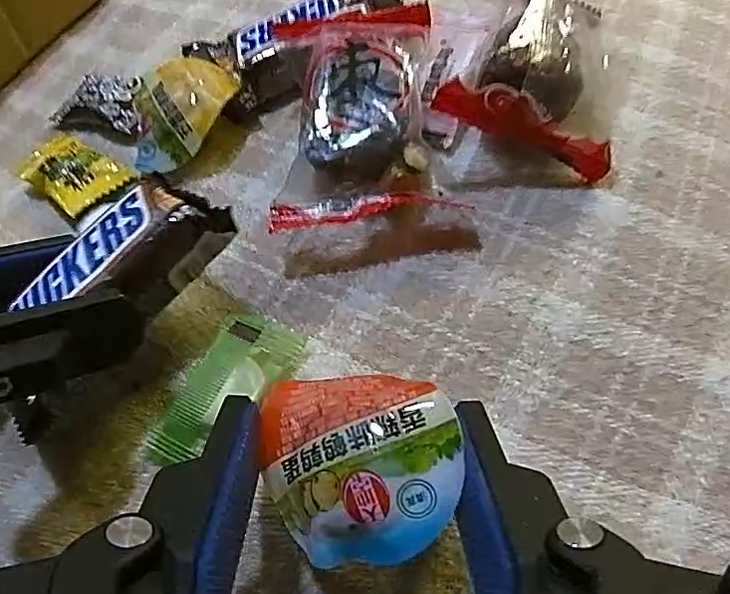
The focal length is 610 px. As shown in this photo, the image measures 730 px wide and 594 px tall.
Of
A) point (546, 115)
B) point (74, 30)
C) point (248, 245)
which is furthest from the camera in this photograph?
point (74, 30)

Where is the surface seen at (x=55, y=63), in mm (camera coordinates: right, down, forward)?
(-149, -111, 254)

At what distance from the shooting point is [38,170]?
0.202 meters

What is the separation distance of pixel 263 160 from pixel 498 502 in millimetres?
143

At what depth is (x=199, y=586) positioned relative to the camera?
7.3 centimetres

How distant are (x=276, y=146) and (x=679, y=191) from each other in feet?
0.428

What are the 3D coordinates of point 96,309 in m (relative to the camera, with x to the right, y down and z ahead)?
(-0.060, 0.003, 0.128)

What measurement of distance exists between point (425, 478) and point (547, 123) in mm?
105

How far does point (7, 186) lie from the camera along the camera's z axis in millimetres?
213

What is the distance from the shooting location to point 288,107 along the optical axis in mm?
209

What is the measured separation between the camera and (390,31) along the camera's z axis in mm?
183

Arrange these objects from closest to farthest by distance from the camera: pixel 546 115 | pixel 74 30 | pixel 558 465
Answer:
pixel 558 465, pixel 546 115, pixel 74 30

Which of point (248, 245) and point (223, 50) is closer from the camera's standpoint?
point (248, 245)

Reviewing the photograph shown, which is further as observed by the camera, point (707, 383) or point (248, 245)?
point (248, 245)

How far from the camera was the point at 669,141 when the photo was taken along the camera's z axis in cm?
17.6

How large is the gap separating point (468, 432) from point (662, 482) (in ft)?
0.190

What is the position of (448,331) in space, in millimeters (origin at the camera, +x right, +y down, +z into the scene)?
(21, 9, 157)

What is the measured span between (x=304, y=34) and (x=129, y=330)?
4.44 inches

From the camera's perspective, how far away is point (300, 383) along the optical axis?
0.404 ft

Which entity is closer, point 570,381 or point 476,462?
point 476,462

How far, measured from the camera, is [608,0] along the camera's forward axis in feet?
0.705

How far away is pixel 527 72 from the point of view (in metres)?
0.158

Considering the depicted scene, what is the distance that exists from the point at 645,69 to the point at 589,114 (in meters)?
0.035
